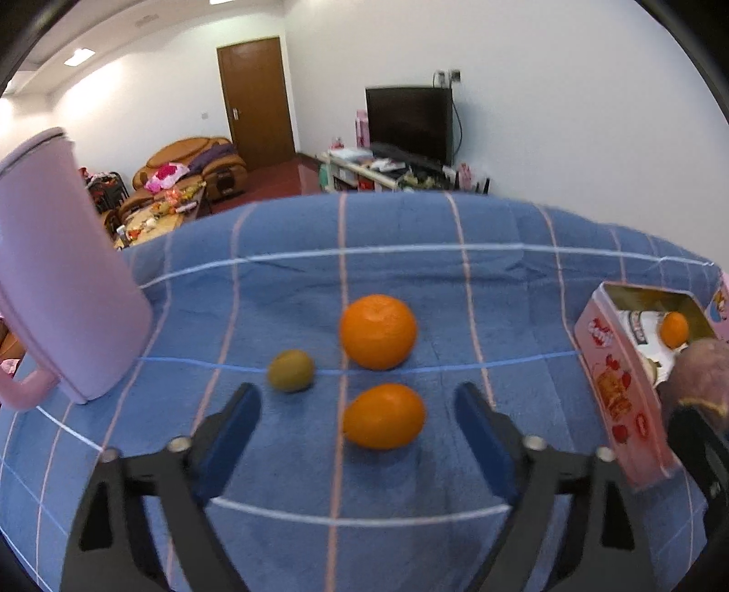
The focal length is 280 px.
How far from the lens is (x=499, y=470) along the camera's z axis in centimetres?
6.1

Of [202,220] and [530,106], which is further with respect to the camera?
[530,106]

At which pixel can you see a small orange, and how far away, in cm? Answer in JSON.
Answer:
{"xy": [384, 415], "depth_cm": 12.4}

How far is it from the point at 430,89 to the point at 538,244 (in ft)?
4.53

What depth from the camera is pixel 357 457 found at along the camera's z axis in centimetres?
13.3

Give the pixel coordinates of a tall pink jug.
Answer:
(59, 283)

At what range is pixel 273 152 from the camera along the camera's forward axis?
138.36 inches

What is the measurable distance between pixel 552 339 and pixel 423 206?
0.478 feet

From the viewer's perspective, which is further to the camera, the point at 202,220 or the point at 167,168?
the point at 167,168

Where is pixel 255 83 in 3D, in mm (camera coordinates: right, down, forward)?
(-1399, -3169, 2707)

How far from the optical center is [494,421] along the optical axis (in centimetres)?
7.7

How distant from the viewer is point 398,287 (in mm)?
197

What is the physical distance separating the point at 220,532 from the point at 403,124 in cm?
178.8

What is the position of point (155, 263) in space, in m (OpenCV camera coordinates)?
(-0.210, -0.050, 0.234)

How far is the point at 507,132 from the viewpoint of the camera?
954mm

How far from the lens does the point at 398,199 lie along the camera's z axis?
21.1 cm

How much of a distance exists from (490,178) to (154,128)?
12.943 feet

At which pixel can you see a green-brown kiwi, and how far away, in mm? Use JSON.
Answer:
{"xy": [290, 370], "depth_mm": 155}

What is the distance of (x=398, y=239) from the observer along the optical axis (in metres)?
0.20

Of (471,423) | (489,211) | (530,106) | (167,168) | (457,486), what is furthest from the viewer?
(167,168)
